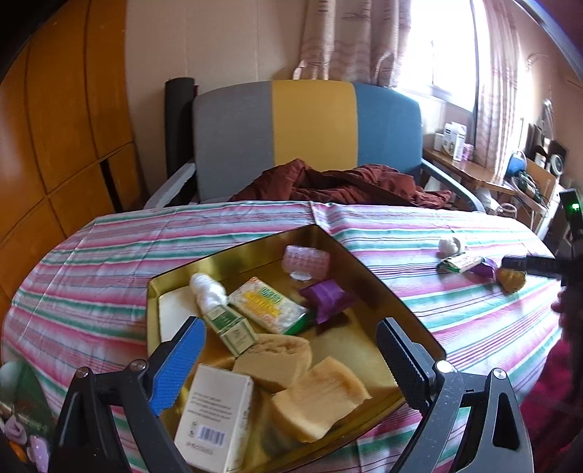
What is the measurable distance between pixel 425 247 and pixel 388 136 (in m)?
0.756

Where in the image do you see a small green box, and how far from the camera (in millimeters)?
(230, 329), 209 millimeters

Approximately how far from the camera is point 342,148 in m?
0.915

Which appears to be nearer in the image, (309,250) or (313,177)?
(309,250)

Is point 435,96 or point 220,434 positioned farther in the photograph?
point 435,96

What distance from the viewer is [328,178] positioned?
0.636 metres

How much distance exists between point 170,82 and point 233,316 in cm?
121.6

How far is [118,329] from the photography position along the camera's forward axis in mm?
261

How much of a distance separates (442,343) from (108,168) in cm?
138.6

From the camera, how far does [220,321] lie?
0.753 ft

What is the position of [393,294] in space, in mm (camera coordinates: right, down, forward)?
(120, 46, 239)

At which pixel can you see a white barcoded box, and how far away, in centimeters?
(215, 418), 14.0 centimeters

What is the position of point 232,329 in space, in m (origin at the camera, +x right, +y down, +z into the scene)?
(-0.057, 0.074, 0.209)

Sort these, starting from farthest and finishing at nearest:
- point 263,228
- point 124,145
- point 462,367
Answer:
point 124,145, point 263,228, point 462,367

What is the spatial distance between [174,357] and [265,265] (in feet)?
0.925

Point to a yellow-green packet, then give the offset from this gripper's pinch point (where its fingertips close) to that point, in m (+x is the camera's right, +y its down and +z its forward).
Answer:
(268, 309), offset (-0.026, 0.033, 0.139)

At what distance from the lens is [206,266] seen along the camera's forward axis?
31.4 cm

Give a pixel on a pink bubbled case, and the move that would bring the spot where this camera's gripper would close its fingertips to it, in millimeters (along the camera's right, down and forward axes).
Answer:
(306, 260), offset (24, -27, 190)

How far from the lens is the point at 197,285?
0.281 metres

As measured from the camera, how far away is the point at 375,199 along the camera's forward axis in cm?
59.5

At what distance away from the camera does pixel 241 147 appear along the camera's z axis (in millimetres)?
906

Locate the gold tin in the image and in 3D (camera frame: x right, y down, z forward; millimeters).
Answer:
[360, 283], at (96, 39, 293)
